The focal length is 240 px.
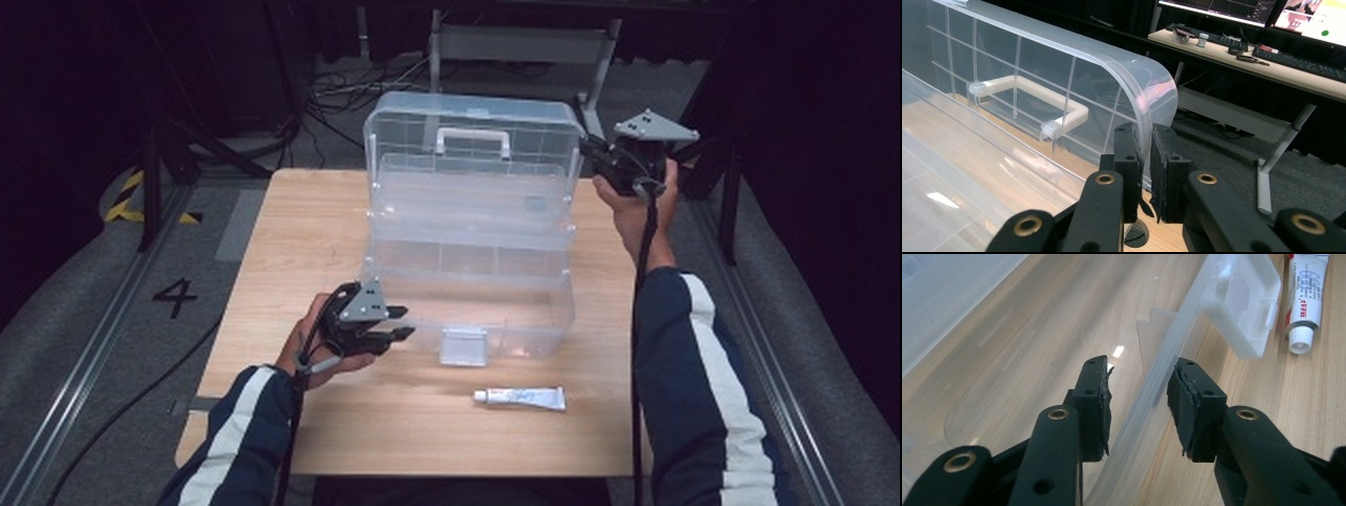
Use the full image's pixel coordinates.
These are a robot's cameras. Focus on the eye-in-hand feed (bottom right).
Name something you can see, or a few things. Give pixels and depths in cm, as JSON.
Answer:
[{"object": "tube", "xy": [1305, 297], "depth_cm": 19.3}]

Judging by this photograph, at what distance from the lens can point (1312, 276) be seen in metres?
0.21

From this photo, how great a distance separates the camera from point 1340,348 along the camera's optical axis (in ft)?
0.61

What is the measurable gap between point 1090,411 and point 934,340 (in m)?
0.27

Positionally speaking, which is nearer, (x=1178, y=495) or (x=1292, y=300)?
(x=1178, y=495)

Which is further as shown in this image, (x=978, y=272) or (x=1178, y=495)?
(x=978, y=272)

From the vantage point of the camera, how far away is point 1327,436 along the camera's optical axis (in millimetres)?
156

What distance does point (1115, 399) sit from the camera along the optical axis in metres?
0.19

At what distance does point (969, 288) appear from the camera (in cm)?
30.0

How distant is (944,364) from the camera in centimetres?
23.8

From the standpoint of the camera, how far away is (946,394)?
0.714 ft

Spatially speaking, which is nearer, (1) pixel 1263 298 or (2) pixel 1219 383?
(1) pixel 1263 298

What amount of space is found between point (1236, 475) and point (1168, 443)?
0.10 metres

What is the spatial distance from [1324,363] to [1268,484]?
183 mm

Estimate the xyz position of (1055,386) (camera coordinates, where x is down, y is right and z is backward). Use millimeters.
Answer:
(6, -59, -206)

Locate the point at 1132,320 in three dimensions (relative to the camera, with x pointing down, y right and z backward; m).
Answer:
(-0.058, 0.009, -0.233)

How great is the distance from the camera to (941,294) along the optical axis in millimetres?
301
